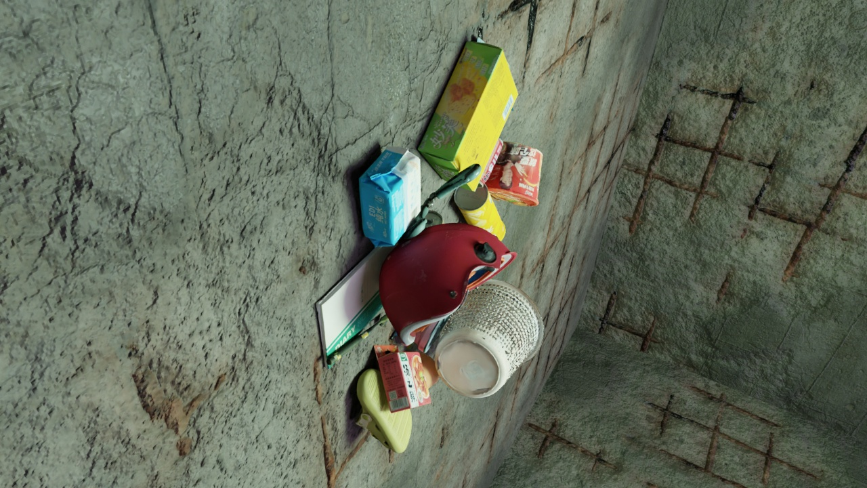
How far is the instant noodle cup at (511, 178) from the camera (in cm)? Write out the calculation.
Edge pixels: (516, 143), (516, 205)
Physical size parallel to the image plane ~ 13.0 cm
Size in pixels = 205 - 143 = 62 px
Focal length ~ 620 px
Depth = focal length * physical size / size in pixels = 620 * 13.0 / 62 = 130.0 cm
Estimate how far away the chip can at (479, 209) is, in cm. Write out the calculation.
Edge pixels: (476, 188), (502, 240)
Physical size parallel to the image plane ~ 12.1 cm
Size in pixels = sqrt((502 - 476)**2 + (240 - 188)**2) = 58 px
Depth = focal length * physical size / size in pixels = 620 * 12.1 / 58 = 129.3 cm
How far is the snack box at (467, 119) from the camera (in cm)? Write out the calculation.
Edge pixels: (502, 49), (443, 179)
Physical size parallel to the image plane ~ 24.7 cm
Size in pixels = sqrt((502 - 443)**2 + (179 - 49)**2) = 143 px
Depth = focal length * physical size / size in pixels = 620 * 24.7 / 143 = 107.1 cm
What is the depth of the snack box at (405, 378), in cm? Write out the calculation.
Edge pixels: (394, 345), (394, 412)
Physical size parallel to the image plane ~ 12.5 cm
Size in pixels = 412 - 345 = 67 px
Depth = focal length * physical size / size in pixels = 620 * 12.5 / 67 = 115.7 cm
